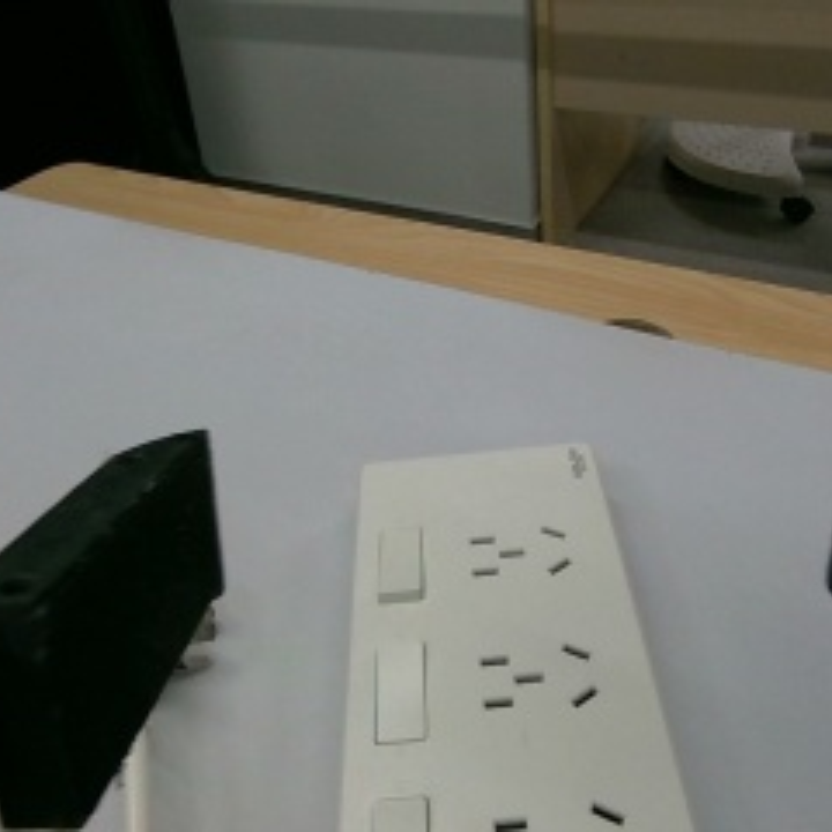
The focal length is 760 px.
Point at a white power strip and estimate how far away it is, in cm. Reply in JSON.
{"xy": [507, 740], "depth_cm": 19.5}
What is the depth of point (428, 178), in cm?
160.3
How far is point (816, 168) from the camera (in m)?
1.87
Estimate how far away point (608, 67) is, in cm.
135.5
